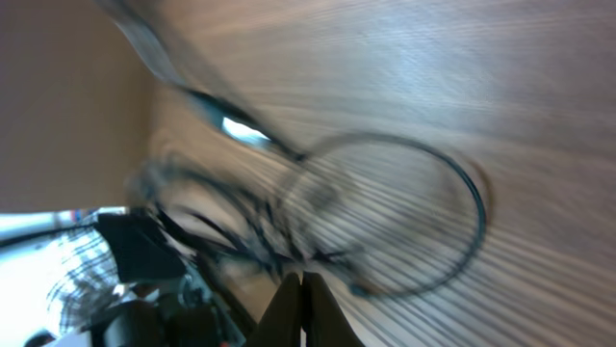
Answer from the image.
The camera sees the surface at (315, 255) at a depth of 11.6 inches.
The camera sees the surface at (315, 314) at a depth of 2.6 inches.
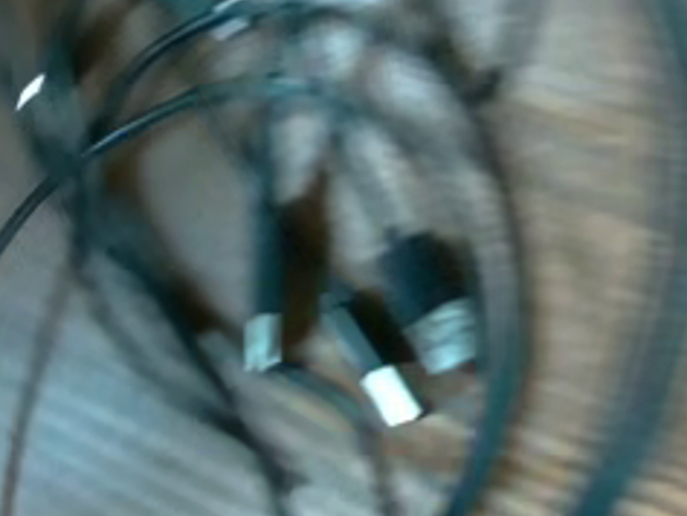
The camera sees the surface at (207, 384) at a depth of 9.4 inches.
The camera sees the surface at (297, 39) at a depth of 8.5 inches.
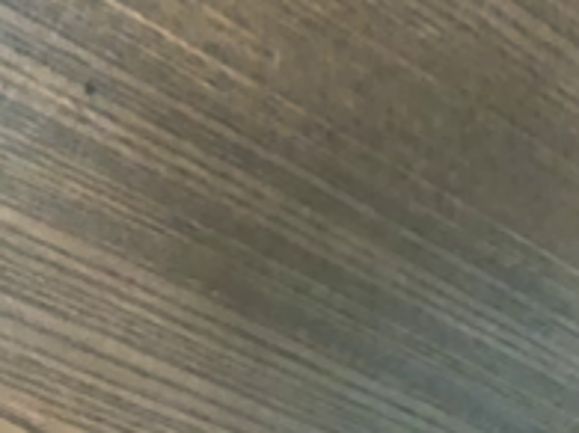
The camera sees the surface at (547, 375) at a depth of 7.1 inches.
The camera sees the surface at (176, 375) at a depth of 6.4 inches.
